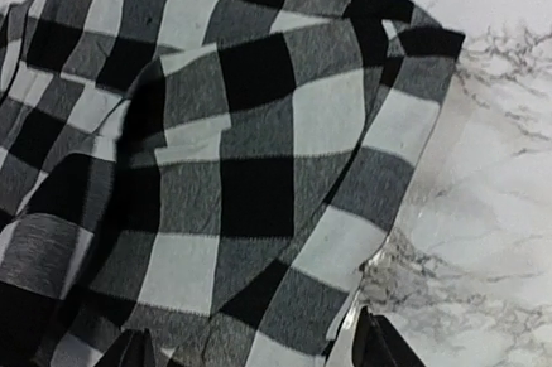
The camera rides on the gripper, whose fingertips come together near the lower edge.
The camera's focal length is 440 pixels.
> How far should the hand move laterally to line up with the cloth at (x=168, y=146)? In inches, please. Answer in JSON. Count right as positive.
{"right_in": -1.6}
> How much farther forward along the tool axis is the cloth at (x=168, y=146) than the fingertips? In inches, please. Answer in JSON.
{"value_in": 6.2}
